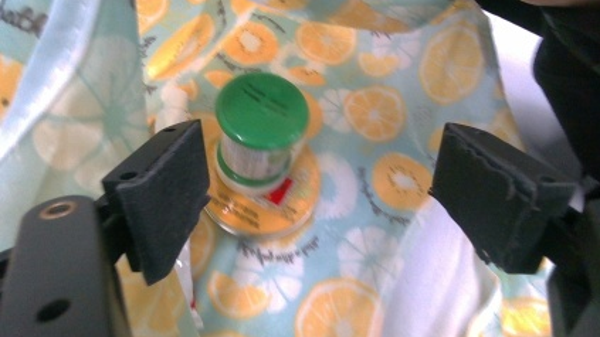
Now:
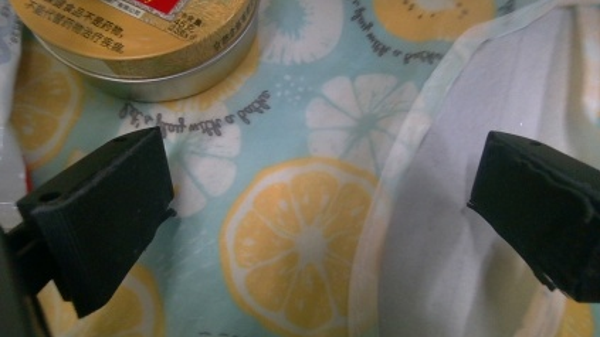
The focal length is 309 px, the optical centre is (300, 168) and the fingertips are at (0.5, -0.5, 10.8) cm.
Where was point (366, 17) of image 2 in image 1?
[369, 190]
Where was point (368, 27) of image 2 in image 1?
[370, 196]
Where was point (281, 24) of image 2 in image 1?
[323, 195]
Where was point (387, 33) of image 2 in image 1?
[381, 200]
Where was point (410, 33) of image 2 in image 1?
[393, 202]
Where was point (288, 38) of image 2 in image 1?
[327, 203]
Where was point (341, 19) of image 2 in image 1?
[355, 191]
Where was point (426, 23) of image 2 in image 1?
[401, 196]
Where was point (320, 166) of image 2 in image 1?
[346, 283]
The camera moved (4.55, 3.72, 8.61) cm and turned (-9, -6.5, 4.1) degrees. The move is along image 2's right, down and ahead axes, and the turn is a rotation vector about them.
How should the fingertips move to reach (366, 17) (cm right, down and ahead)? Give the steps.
In image 1: (369, 190)
Lens distortion: small
Without the rotation = (369, 190) rotated by (9, 6.5, -4.1) degrees = (407, 135)
Parallax in y = 135 - 17 = 118 px
Pixels from centre = 135 - 168 = -33 px
Depth = (focal length * move down - pixels from centre * move ahead) / parallax = (309 * 3.72 - (-33) * 8.61) / 118 = (1149.48 - (-284.13)) / 118 = 1433.61 / 118 = 12.1 cm
Right of the camera = (x - centre x) * depth / focal length = (366 - 300) * 12.1 / 309 = 2.6 cm
Down from the camera = (y - centre y) * depth / focal length = (17 - 168) * 12.1 / 309 = -5.9 cm
From the fingertips = (right, down, depth) - fingertips = (2.6, -5.9, 12.1) - (0.5, -0.5, 10.8) = (2.1, -5.4, 1.3) cm
Between the fingers? no
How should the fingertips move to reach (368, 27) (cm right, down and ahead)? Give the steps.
In image 1: (370, 196)
Lens distortion: small
Without the rotation = (370, 196) rotated by (9, 6.5, -4.1) degrees = (408, 141)
Parallax in y = 141 - 27 = 114 px
Pixels from centre = 141 - 168 = -27 px
Depth = (focal length * move down - pixels from centre * move ahead) / parallax = (309 * 3.72 - (-27) * 8.61) / 114 = (1149.48 - (-232.47)) / 114 = 1381.95 / 114 = 12.1 cm
Right of the camera = (x - centre x) * depth / focal length = (368 - 300) * 12.1 / 309 = 2.7 cm
Down from the camera = (y - centre y) * depth / focal length = (27 - 168) * 12.1 / 309 = -5.5 cm
From the fingertips = (right, down, depth) - fingertips = (2.7, -5.5, 12.1) - (0.5, -0.5, 10.8) = (2.2, -5.0, 1.3) cm
Between the fingers? no
